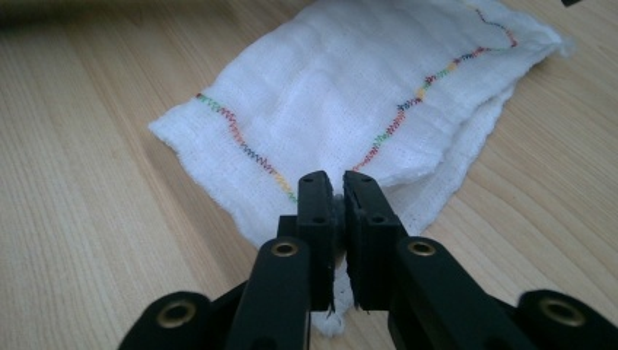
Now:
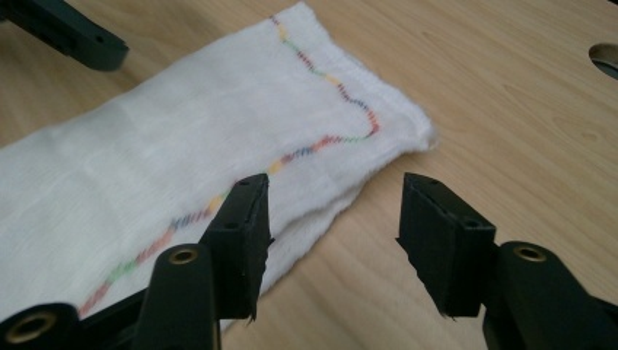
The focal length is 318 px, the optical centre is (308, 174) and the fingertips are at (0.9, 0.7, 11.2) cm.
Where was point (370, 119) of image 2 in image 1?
[508, 36]
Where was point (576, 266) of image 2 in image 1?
out of view
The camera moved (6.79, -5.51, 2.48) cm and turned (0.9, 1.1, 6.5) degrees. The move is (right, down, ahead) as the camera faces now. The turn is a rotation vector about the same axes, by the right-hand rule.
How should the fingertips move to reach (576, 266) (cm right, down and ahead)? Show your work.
Match in image 1: out of view, so can't triangulate
Estimated depth ≈ 16.1 cm
Right of the camera = (x − centre x) × depth ÷ focal length = (576 − 308) × 16.1 ÷ 318 = 13.6 cm
Down from the camera = (y − centre y) × depth ÷ focal length = (266 − 174) × 16.1 ÷ 318 = 4.7 cm
Offset = (right, down, depth) − fingertips = (13.6, 4.7, 16.1) − (0.9, 0.7, 11.2) = (12.7, 4.0, 4.9) cm
Between the fingers? no
